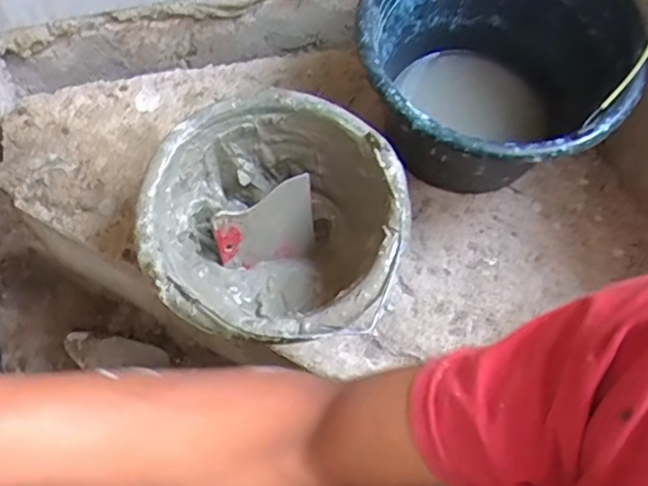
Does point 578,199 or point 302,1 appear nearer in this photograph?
point 578,199

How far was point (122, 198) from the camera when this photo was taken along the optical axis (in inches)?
29.64

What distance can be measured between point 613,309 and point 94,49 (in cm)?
86.6

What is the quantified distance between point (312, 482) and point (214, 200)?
36.4 cm

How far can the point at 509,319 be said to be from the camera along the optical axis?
0.708 m

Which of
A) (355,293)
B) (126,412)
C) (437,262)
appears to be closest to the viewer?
(126,412)

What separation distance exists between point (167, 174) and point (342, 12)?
0.581m

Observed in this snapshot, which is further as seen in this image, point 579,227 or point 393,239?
point 579,227

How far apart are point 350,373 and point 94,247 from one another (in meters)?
0.341

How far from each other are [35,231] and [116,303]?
0.164 meters

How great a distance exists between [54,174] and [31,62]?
0.799ft

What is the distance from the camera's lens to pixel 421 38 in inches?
30.50

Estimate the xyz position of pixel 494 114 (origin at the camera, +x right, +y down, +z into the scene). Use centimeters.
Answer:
(26.2, -19.9, 94.4)

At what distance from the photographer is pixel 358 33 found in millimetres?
661

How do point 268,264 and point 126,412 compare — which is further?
point 268,264

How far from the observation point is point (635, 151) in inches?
27.85

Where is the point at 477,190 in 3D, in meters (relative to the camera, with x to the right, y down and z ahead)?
(0.188, -0.065, 0.752)

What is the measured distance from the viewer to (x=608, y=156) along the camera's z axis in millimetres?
740

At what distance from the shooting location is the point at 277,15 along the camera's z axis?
1002 mm

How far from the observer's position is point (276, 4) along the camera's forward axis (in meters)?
0.979

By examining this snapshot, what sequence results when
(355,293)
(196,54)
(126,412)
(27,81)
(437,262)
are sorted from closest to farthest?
(126,412) < (355,293) < (437,262) < (27,81) < (196,54)

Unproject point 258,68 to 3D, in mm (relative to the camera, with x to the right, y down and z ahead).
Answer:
(-92, -246, 863)

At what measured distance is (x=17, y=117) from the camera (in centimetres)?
78.7
